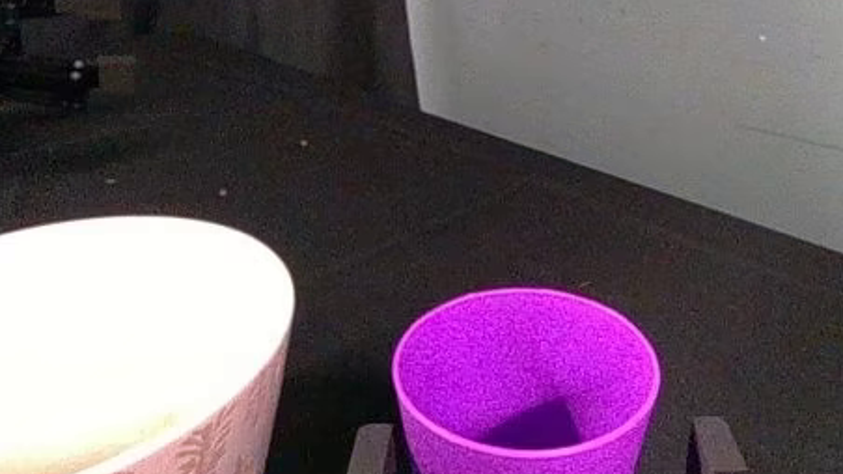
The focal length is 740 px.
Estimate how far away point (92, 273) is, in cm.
25.3
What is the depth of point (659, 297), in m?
0.361
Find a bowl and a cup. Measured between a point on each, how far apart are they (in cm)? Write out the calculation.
Bowl: at (92, 364), depth ≈ 25.9 cm
Cup: at (526, 387), depth ≈ 21.6 cm
Gap in the image plane ≈ 15.2 cm
Depth gap = 25.9 − 21.6 = 4.3 cm
Total distance = √(gap in the image plane² + depth gap²) = √(15.2² + 4.3²) = 15.8 cm
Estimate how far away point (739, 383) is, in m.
0.308
